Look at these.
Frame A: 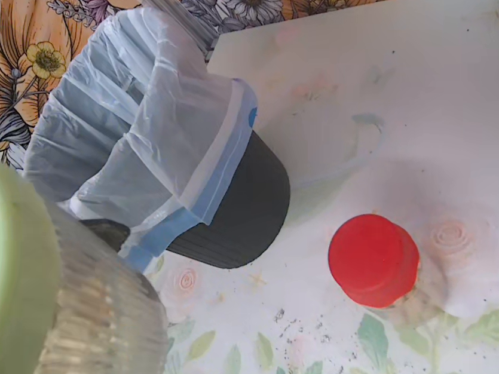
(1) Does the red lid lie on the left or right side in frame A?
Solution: right
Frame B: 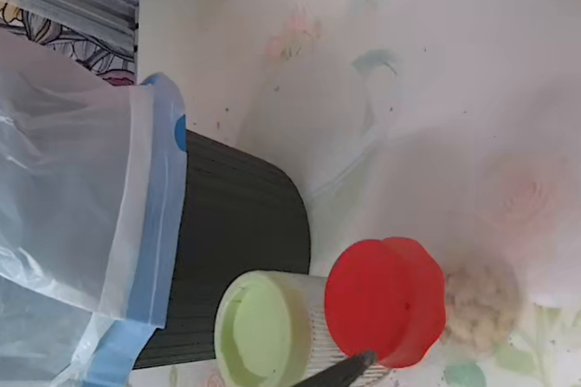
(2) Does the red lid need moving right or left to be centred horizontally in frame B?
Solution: left
